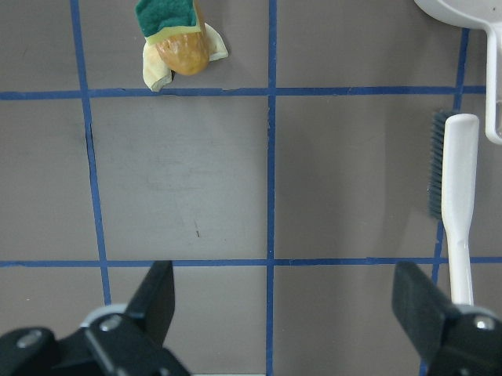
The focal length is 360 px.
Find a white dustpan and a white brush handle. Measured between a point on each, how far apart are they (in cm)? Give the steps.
White dustpan: pixel (481, 15), depth ≈ 39.7 cm
White brush handle: pixel (460, 127), depth ≈ 41.9 cm
Offset in the image plane ≈ 12.1 cm
Depth offset = 41.9 − 39.7 = 2.2 cm
Total distance = √(offset in the image plane² + depth offset²) = √(12.1² + 2.2²) = 12.3 cm
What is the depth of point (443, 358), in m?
0.09
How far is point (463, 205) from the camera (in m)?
0.43
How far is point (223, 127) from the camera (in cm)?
47.1
